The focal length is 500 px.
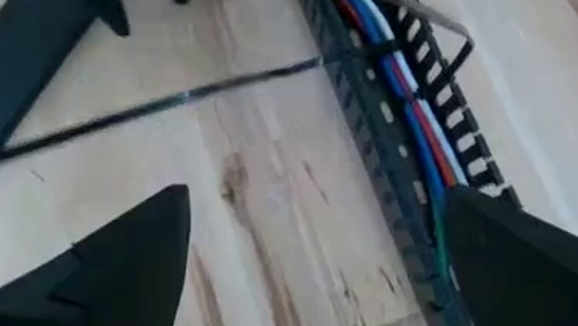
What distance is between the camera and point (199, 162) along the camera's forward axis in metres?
0.286

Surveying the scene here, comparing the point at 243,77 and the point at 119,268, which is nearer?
the point at 119,268

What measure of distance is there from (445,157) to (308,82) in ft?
0.295

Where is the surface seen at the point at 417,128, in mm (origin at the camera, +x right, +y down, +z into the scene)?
(72, -20, 282)

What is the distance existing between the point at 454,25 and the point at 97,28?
0.222 meters

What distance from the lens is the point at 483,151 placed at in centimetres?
24.6

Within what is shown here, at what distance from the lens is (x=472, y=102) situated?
11.81 inches

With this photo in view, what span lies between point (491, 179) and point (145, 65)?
204 millimetres

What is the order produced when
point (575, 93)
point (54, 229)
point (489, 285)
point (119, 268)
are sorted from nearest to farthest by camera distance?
point (119, 268)
point (489, 285)
point (54, 229)
point (575, 93)

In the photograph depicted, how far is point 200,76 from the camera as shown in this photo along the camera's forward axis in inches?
11.74

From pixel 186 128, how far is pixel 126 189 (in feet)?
0.158

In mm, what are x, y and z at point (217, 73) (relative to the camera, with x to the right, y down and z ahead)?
(-43, -55, 299)

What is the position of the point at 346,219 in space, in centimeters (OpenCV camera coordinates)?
(3.2, 3.1, 28.2)

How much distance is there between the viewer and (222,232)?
27.8 centimetres

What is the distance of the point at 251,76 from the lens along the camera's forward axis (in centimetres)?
29.9

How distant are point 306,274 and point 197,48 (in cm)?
14.8

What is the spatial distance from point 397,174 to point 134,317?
213mm

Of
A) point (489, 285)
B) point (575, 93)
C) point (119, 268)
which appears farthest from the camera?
point (575, 93)

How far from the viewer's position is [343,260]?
0.907 ft

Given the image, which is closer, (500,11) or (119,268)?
(119,268)

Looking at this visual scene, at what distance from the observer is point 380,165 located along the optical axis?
270mm

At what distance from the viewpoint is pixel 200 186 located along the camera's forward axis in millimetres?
283
